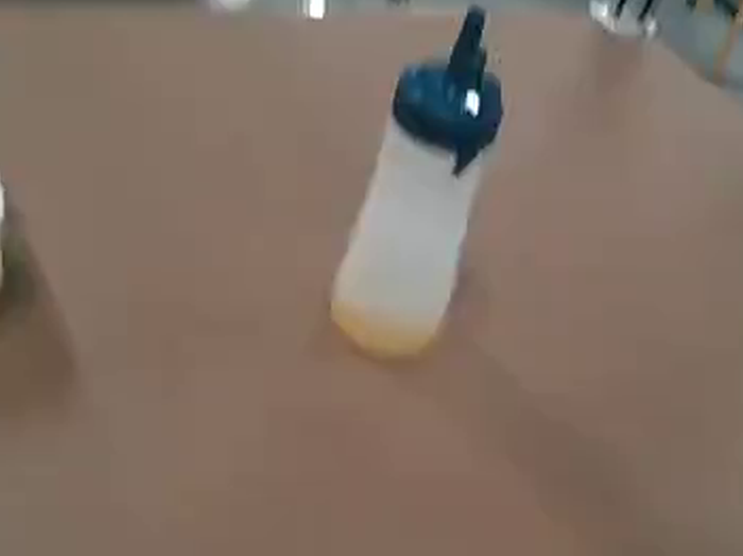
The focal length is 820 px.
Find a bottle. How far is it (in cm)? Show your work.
Position in the image: (398, 272)
Endpoints: (376, 165), (475, 197)
Apparent size = sqrt((475 - 376)**2 + (197 - 165)**2) = 104 px
Actual size ~ 5.1 cm
Distance from the camera = focal length * actual size / apparent size = 820 * 5.1 / 104 = 40.2 cm
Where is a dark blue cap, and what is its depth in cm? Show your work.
Position in the image: (451, 102)
Endpoints: (434, 61), (500, 127)
Apparent size = sqrt((500 - 434)**2 + (127 - 61)**2) = 93 px
Actual size ~ 4.3 cm
Distance from the camera = focal length * actual size / apparent size = 820 * 4.3 / 93 = 37.9 cm
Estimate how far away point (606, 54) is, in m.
0.838
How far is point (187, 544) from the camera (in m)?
0.374
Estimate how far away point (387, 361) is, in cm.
48.1
